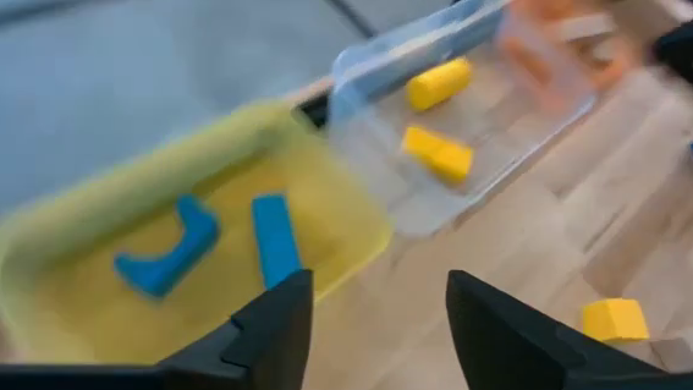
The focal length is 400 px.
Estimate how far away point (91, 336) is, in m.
0.235
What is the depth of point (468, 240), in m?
0.330
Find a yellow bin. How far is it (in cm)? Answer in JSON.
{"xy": [75, 317], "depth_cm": 23.7}
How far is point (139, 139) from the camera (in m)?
1.235
